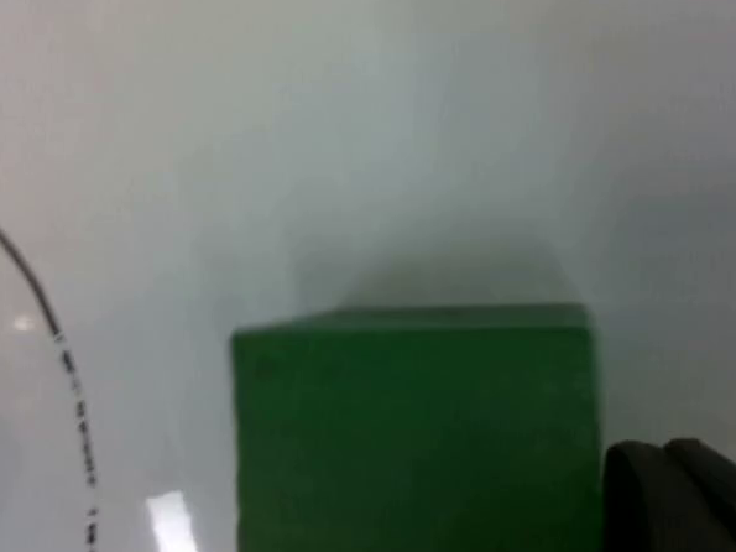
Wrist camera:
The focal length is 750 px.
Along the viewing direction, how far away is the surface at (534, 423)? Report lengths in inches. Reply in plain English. The surface at (534, 423) appears at a camera distance of 3.9 inches.
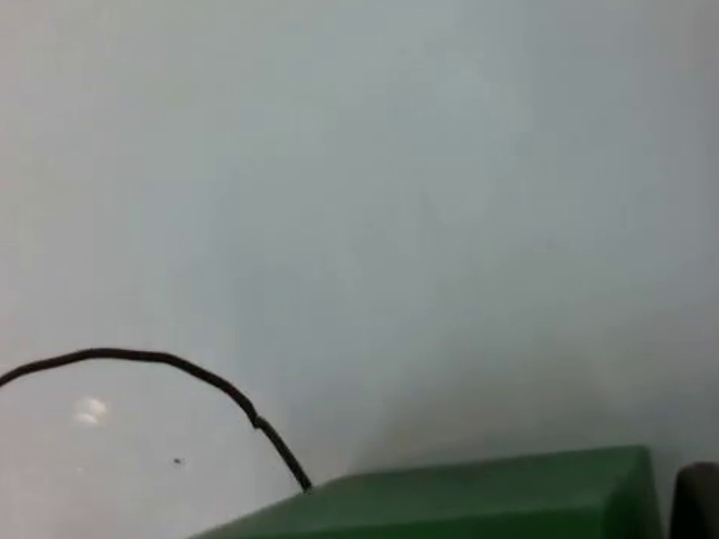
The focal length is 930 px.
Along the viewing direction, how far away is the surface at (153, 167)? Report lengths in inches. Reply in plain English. The surface at (153, 167) appears at a camera distance of 7.1 inches.
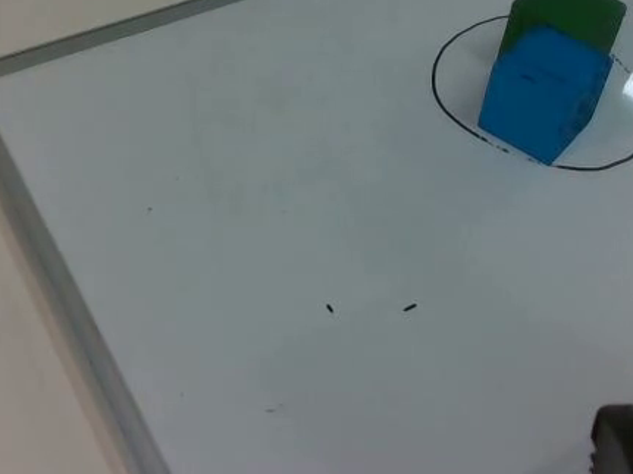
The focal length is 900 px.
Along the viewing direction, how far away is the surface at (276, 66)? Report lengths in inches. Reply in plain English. The surface at (276, 66) appears at a camera distance of 22.4 inches.
